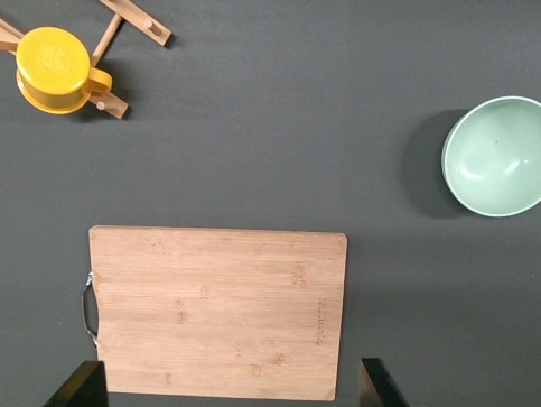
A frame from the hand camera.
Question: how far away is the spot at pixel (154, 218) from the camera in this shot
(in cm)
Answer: 55.9 centimetres.

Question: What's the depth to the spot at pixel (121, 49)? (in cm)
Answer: 52.2 centimetres.

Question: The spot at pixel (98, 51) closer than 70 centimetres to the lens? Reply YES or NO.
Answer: YES.

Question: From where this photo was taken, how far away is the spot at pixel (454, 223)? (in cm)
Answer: 55.8 centimetres.

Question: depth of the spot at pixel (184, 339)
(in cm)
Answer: 57.8 centimetres.

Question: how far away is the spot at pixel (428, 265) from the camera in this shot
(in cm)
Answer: 56.8 centimetres.

